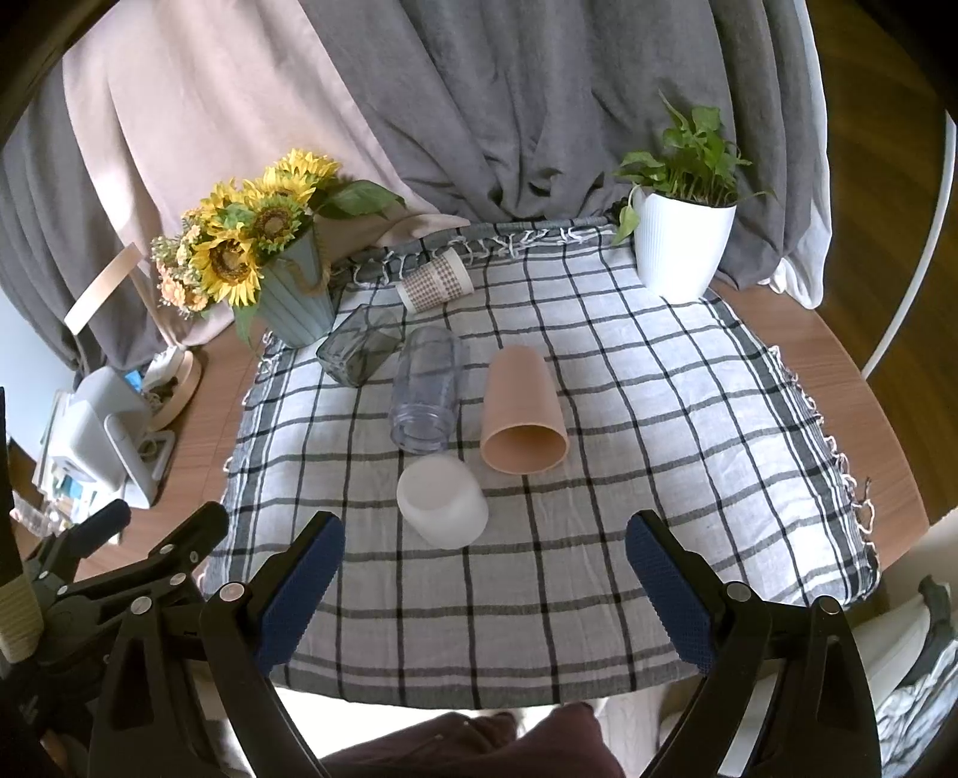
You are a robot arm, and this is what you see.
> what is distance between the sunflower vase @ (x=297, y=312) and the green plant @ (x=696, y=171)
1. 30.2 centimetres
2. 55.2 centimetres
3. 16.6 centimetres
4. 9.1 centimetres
2
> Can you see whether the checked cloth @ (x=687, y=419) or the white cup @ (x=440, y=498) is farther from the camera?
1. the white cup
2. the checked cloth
2
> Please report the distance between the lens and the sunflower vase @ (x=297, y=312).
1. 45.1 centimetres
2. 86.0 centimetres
1
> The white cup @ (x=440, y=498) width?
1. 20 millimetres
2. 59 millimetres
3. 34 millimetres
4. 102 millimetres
2
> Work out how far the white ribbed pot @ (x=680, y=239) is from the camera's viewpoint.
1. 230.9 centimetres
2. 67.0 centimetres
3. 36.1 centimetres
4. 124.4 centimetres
3
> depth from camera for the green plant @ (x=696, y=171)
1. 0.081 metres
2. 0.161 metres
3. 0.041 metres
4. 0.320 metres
4
